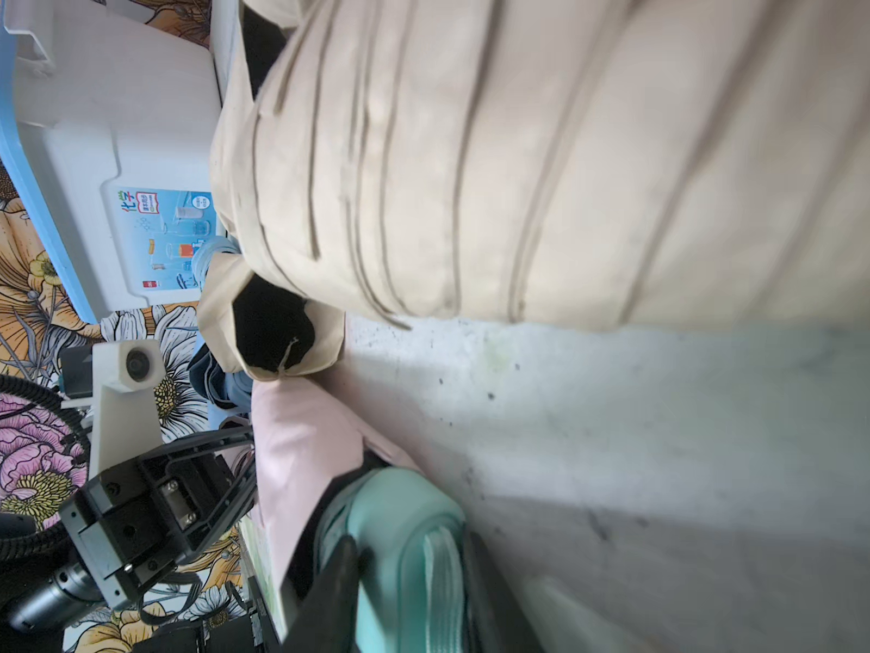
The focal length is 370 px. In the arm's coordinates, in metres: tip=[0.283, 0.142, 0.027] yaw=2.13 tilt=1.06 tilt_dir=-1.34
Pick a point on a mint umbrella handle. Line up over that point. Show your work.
Mint umbrella handle: at (405, 525)
Spot straight below the gripper: (471, 524)
Offset right in the image ≈ 0.006 m (measured in the arm's xy plane; from this camera angle, the point appears left of the landing spot)
Offset up in the image ≈ 0.012 m
Image right, in the arm's axes = (cos(yaw), sin(yaw)) = (cos(2.13), sin(2.13)) = (-0.531, 0.848)
Image up, in the arm's axes = (-sin(yaw), cos(yaw)) = (-0.848, -0.531)
Move = offset right * image right + offset up * image up = 0.006 * (-0.531, 0.848) + 0.012 * (-0.848, -0.531) = (-0.013, -0.001) m
New position = tip + move = (0.283, 0.142) + (-0.013, -0.001) = (0.270, 0.141) m
Distance to move = sqrt((-0.013)^2 + (-0.001)^2) = 0.013 m
Lined up already (within 0.02 m)? 0.013 < 0.02, so yes
